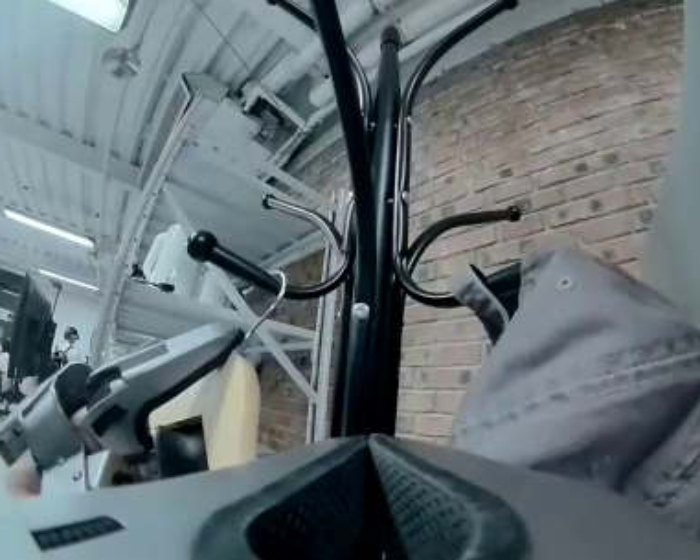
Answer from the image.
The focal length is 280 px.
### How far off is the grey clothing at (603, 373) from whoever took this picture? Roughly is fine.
6 cm

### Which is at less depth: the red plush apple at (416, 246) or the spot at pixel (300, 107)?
I can't spot any red plush apple.

